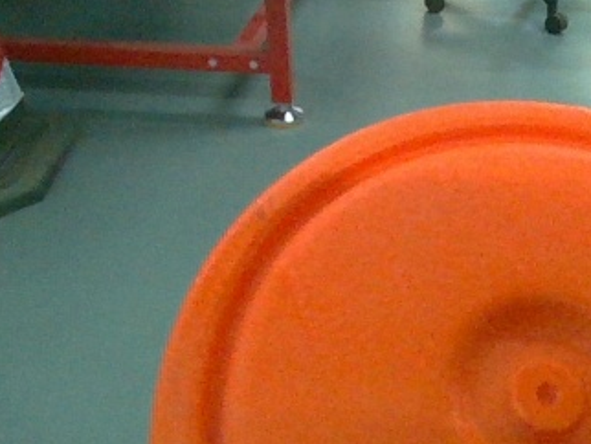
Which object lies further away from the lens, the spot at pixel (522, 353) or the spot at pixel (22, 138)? The spot at pixel (22, 138)
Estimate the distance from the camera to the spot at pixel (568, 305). Roughly 2.6 in
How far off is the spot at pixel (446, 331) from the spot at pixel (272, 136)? Roughly 55.4 in
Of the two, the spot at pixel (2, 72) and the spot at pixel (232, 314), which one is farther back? The spot at pixel (2, 72)
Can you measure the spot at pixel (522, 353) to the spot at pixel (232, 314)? Roughly 1.1 in
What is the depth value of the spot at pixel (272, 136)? Roughly 57.7 in
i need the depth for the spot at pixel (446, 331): Roughly 2.7 in
